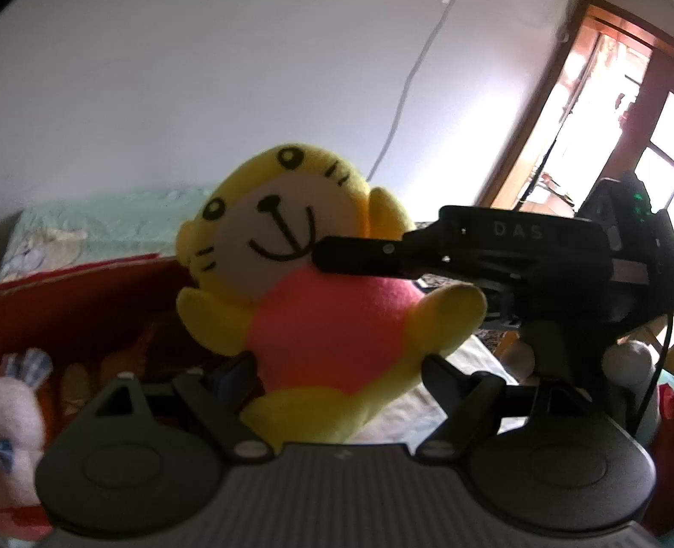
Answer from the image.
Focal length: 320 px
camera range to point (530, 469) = 5 cm
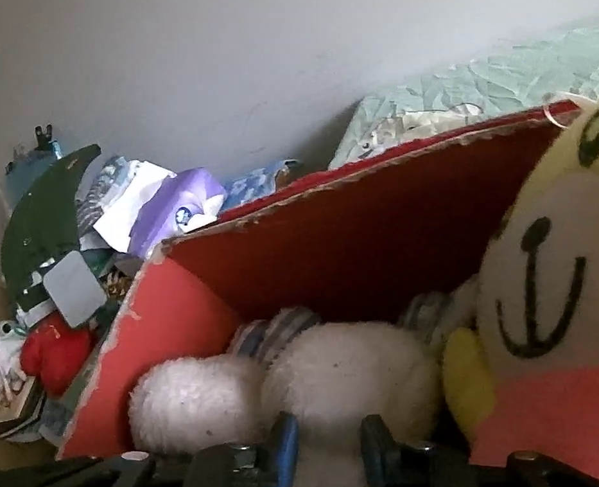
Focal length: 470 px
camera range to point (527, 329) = 12 cm
